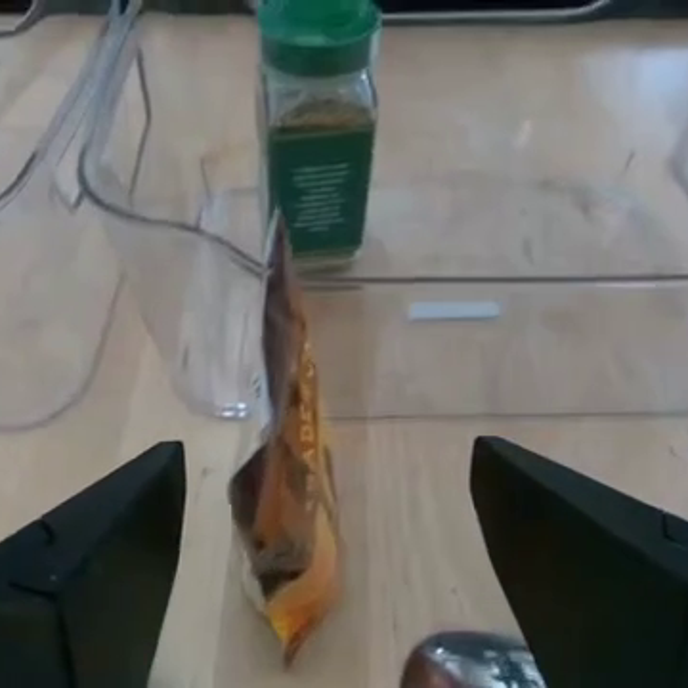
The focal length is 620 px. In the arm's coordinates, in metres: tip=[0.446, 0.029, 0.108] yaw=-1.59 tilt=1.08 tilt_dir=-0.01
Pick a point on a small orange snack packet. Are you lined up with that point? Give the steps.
Small orange snack packet: at (281, 501)
Where the gripper would land if it went straight down: (318, 525)
Gap right in the picture ≈ -0.008 m
Gap up in the picture ≈ -0.005 m (measured parallel to the ground, though from here the point appears above the landing spot)
Picture right, in the arm's axes = (cos(yaw), sin(yaw)) = (cos(-1.59), sin(-1.59)) = (-0.019, -1.000)
Picture up, in the arm's axes = (-sin(yaw), cos(yaw)) = (1.000, -0.019)
Move = gap right × picture right + gap up × picture up = -0.008 × (-0.019, -1.000) + (-0.005) × (1.000, -0.019) = (-0.005, 0.008) m
New position = tip + move = (0.446, 0.029) + (-0.005, 0.008) = (0.441, 0.037) m
Distance to move = √((-0.005)² + 0.008²) = 0.009 m
Lined up (within 0.02 m)? 0.009 < 0.02, so yes
